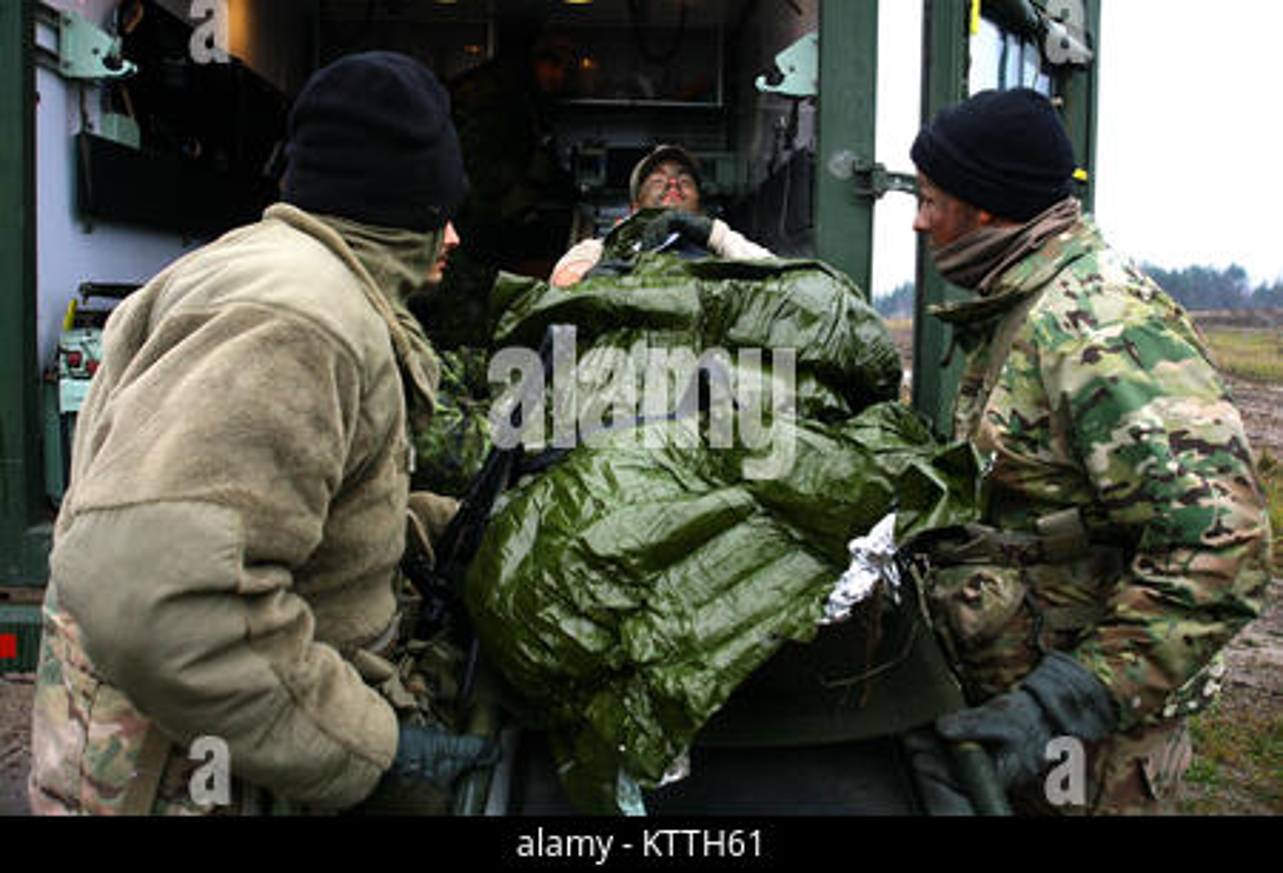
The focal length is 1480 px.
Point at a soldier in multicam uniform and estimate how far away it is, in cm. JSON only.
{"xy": [1079, 477], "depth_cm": 203.1}
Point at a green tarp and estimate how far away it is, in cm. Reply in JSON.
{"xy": [694, 506], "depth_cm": 181.3}
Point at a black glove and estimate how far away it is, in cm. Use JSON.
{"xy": [1036, 717], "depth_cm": 187.6}
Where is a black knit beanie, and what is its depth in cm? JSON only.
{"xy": [374, 144], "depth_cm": 179.3}
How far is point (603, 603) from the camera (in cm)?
176.6
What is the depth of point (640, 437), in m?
1.92
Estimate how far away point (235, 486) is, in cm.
149.1
